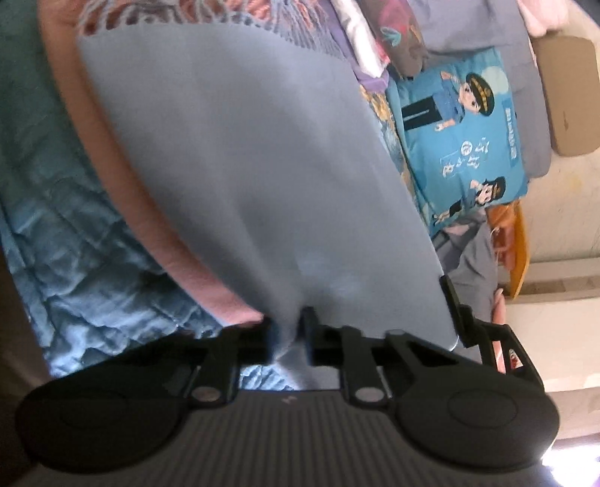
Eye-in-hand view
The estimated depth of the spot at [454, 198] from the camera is 56.8 cm.
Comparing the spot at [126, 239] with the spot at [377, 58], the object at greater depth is the spot at [377, 58].
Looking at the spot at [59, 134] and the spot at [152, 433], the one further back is the spot at [59, 134].
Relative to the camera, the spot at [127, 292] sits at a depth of 13.4 cm.
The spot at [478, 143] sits 48.0 cm from the camera.
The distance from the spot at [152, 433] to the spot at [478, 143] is 67.8 cm.
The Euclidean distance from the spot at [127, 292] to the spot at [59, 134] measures 9.3 cm.
